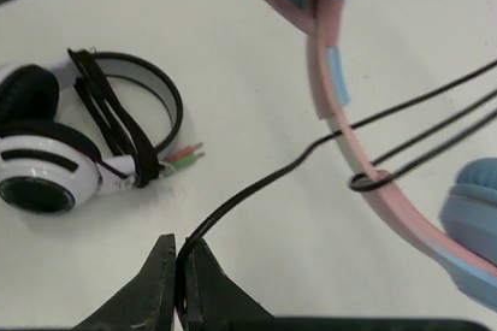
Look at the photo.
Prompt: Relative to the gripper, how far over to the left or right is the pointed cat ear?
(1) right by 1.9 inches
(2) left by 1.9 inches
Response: 1

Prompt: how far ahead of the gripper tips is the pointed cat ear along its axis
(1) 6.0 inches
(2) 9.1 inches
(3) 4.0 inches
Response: 3

